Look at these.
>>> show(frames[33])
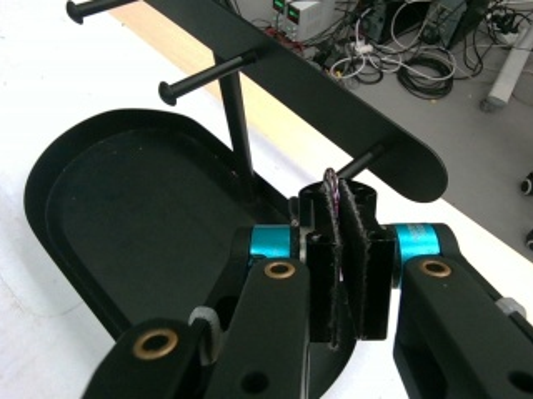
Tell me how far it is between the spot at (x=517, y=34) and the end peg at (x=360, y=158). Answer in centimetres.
Roughly 184 cm

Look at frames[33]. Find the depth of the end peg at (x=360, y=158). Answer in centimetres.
Roughly 12 cm

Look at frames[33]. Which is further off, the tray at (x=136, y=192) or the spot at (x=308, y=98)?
The tray at (x=136, y=192)

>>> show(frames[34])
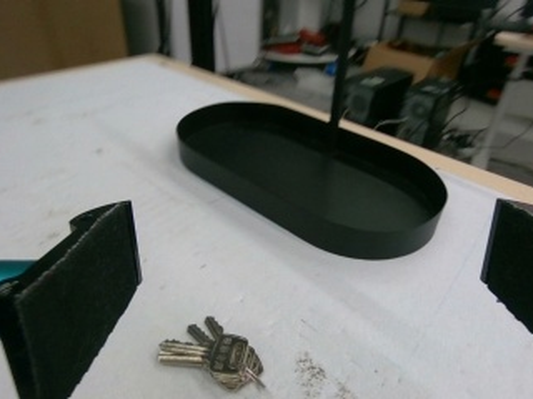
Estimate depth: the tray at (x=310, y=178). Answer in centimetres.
Roughly 37 cm

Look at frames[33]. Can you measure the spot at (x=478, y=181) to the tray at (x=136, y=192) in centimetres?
Roughly 120 cm

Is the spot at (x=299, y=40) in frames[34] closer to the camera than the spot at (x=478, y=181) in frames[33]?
No

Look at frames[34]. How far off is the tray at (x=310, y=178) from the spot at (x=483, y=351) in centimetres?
Roughly 21 cm

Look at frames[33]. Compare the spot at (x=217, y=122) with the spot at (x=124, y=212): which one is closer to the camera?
The spot at (x=124, y=212)

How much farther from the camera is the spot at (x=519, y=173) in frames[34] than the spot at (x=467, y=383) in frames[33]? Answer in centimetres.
166 cm

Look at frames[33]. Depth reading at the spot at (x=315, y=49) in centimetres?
Roughly 144 cm

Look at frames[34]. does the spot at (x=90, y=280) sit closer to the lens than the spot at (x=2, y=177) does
Yes

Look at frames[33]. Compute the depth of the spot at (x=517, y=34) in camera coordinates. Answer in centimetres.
Roughly 146 cm

